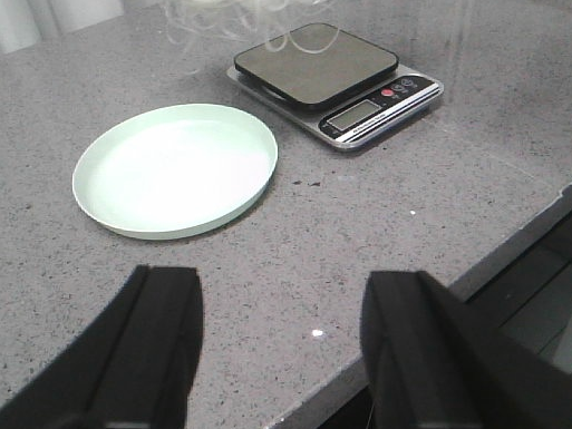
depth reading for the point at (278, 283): 41 centimeters
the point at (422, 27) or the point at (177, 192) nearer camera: The point at (177, 192)
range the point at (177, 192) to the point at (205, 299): 12 centimeters
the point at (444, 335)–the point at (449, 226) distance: 36 centimeters
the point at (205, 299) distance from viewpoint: 40 centimeters
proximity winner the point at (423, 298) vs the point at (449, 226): The point at (423, 298)
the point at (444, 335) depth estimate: 9 centimeters
